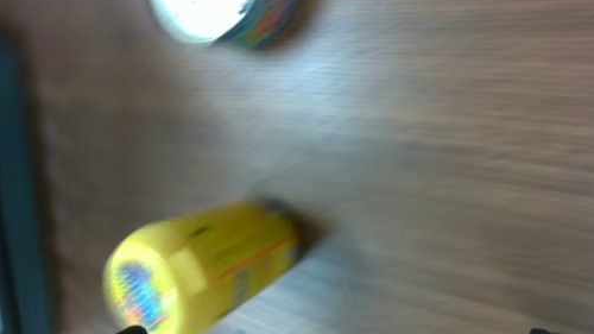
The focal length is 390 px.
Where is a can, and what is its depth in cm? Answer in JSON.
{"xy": [194, 264], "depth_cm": 17.1}
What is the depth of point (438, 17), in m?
0.181
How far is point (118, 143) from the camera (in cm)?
29.5
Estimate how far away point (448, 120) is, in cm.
18.9
